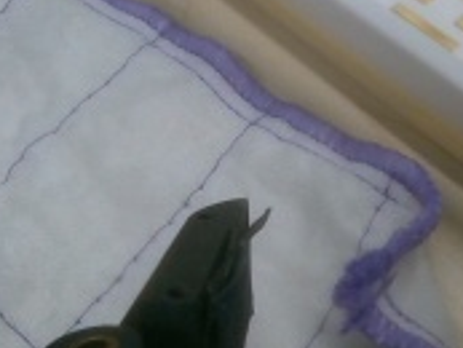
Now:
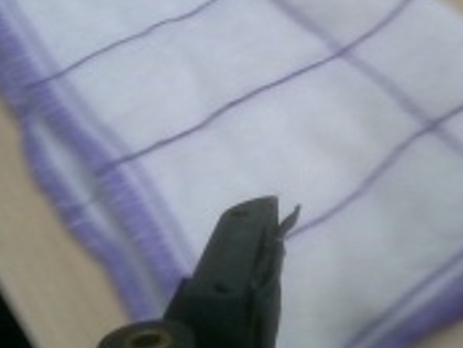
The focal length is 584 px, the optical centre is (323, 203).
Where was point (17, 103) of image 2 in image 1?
out of view
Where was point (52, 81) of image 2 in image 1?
out of view
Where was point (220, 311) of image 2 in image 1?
on the gripper
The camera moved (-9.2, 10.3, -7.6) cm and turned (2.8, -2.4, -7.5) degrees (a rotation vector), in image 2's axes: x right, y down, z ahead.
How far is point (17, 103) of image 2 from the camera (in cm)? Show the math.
Match in image 1: out of view, so can't triangulate
Estimated depth ≈ 19.4 cm
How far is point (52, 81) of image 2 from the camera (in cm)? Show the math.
Match in image 1: out of view, so can't triangulate
Estimated depth ≈ 19.6 cm
